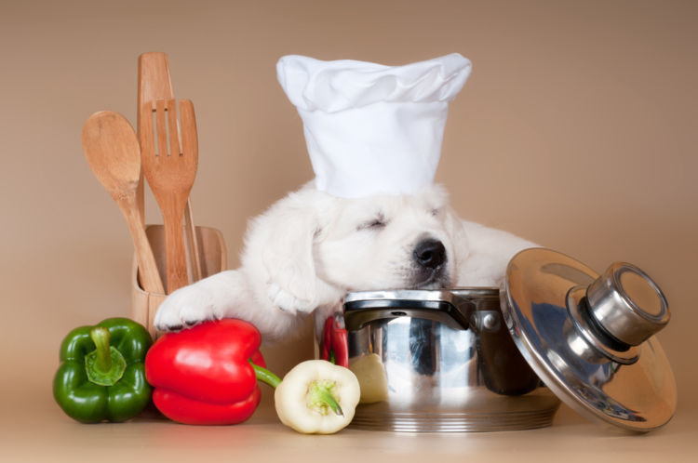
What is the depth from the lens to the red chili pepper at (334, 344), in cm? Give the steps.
Edge pixels: (335, 315), (335, 364)
Actual size across the view: about 12.9 cm
Size in the image = 364 - 315 = 49 px
Focal length: about 810 px
Depth = focal length * actual size / size in the image = 810 * 12.9 / 49 = 213.2 cm
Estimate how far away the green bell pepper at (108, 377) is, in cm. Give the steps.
Edge pixels: (102, 320), (101, 422)
Actual size across the view: about 29.9 cm
Size in the image = sqrt((102 - 101)^2 + (422 - 320)^2) = 102 px
Depth = focal length * actual size / size in the image = 810 * 29.9 / 102 = 237.4 cm
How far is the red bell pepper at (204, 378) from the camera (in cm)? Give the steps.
Edge pixels: (144, 364), (264, 364)
Actual size across the view: about 33.4 cm
Size in the image = 264 - 144 = 120 px
Depth = focal length * actual size / size in the image = 810 * 33.4 / 120 = 225.4 cm
